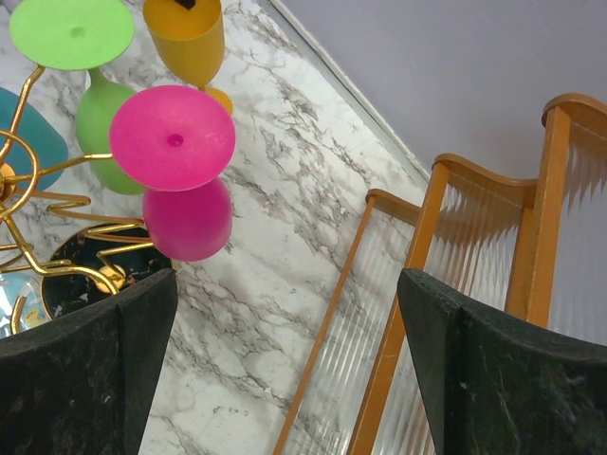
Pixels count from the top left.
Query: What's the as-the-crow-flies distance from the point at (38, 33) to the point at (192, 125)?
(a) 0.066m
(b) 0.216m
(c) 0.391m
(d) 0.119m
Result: (d) 0.119m
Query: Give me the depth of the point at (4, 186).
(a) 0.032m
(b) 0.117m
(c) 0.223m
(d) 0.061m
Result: (c) 0.223m
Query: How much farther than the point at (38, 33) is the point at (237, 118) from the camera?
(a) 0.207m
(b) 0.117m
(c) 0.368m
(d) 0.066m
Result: (c) 0.368m
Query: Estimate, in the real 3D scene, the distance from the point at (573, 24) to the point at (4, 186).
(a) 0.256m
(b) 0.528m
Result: (b) 0.528m
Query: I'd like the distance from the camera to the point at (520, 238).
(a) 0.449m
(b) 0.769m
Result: (a) 0.449m
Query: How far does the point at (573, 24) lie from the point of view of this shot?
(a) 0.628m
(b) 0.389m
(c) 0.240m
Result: (b) 0.389m
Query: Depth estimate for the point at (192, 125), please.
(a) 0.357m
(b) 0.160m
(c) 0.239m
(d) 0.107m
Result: (c) 0.239m
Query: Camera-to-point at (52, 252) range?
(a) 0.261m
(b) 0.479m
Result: (b) 0.479m
